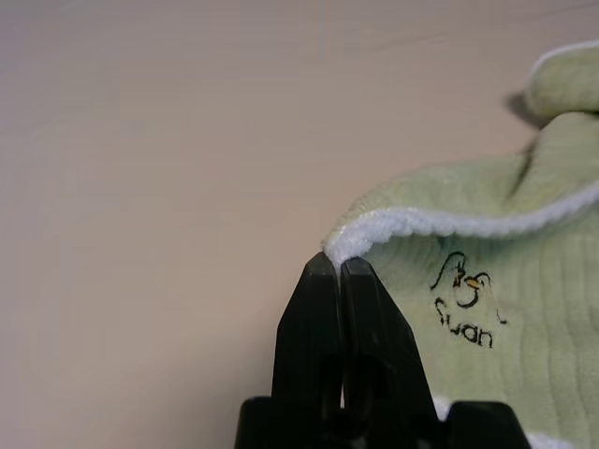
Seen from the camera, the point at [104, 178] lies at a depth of 305 mm.
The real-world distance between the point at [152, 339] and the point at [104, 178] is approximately 162 mm.
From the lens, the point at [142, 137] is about 342 mm away.
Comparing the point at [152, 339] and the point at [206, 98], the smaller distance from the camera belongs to the point at [152, 339].
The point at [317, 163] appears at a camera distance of 314 mm.
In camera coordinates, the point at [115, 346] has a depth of 208 mm.
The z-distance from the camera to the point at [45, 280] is 239 mm.
